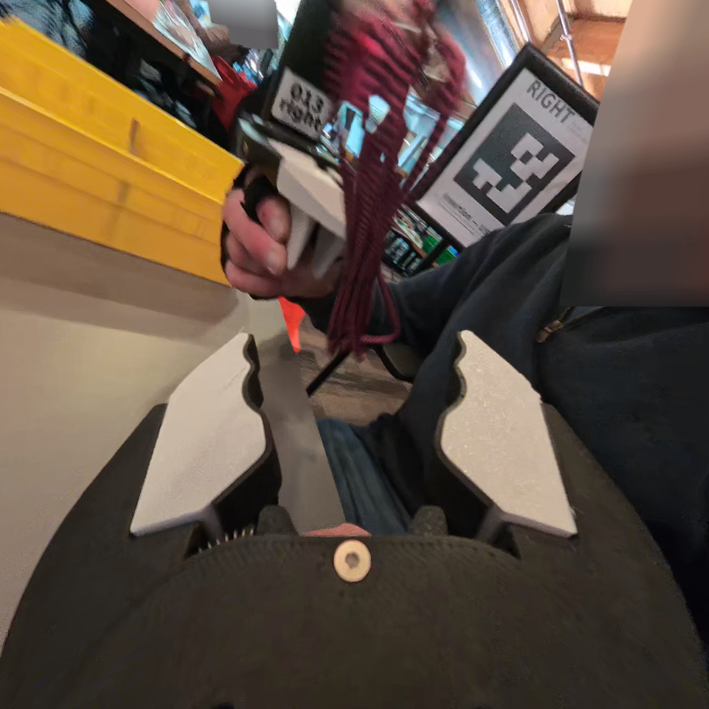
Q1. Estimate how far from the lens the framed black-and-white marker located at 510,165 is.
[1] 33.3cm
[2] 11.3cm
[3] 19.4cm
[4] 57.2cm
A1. [4]

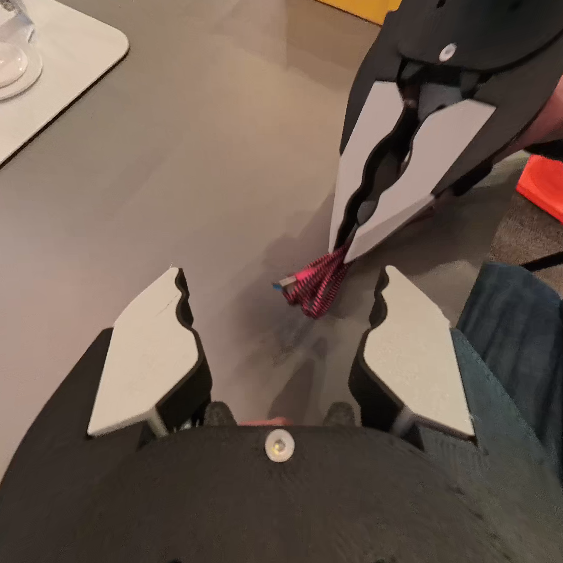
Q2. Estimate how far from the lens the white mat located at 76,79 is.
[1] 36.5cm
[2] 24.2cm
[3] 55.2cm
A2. [2]

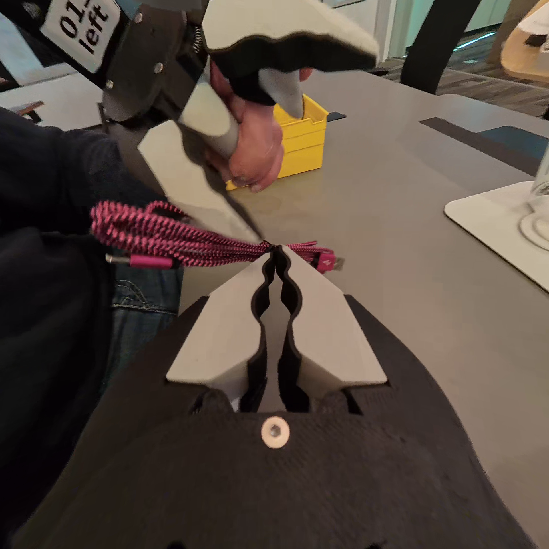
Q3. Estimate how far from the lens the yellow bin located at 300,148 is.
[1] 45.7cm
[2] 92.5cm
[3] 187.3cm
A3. [1]

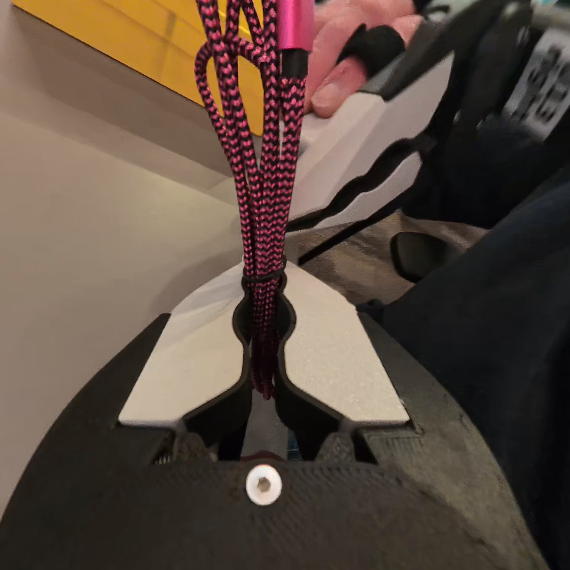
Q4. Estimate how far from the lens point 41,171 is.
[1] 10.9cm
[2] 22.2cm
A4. [2]

